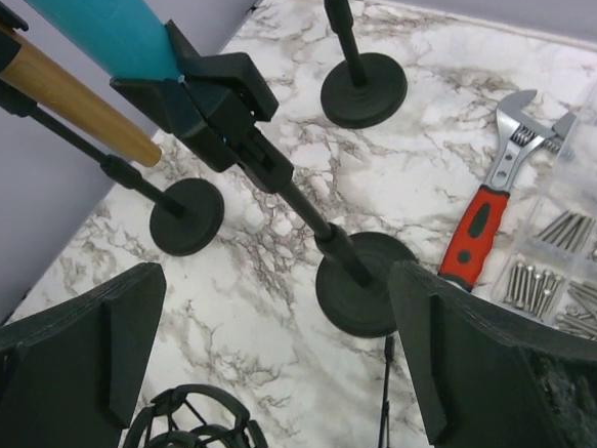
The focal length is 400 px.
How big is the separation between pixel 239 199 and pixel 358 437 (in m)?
0.30

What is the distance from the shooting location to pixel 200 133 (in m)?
0.15

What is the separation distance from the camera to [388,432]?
1.188 feet

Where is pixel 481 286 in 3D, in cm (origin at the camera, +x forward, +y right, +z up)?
(38.3, 17.4, -5.9)

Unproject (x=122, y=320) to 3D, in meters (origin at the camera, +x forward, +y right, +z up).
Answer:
(0.111, -0.049, -0.027)

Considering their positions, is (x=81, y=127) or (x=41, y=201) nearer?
(x=81, y=127)

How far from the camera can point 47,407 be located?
0.255 feet

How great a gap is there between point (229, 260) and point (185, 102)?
35.6cm

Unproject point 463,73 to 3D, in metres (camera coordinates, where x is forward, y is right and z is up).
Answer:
(0.478, 0.197, 0.180)

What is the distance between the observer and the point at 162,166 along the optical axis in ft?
1.96

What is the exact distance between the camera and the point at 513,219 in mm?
395

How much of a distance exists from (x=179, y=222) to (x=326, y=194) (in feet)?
0.64

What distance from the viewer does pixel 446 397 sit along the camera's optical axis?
0.10 metres

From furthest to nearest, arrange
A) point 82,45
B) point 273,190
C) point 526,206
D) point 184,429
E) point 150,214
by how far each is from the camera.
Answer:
point 150,214 → point 184,429 → point 526,206 → point 273,190 → point 82,45

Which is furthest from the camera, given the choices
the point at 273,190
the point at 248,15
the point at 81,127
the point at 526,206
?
the point at 248,15

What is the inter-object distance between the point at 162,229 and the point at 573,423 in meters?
0.52

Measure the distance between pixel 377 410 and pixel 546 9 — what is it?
1.521 feet

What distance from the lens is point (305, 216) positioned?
0.835 feet

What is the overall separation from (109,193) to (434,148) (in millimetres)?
478

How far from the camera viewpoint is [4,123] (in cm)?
50.7

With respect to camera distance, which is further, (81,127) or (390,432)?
(390,432)

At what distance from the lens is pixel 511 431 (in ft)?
0.23

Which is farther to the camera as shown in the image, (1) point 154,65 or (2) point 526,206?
(2) point 526,206
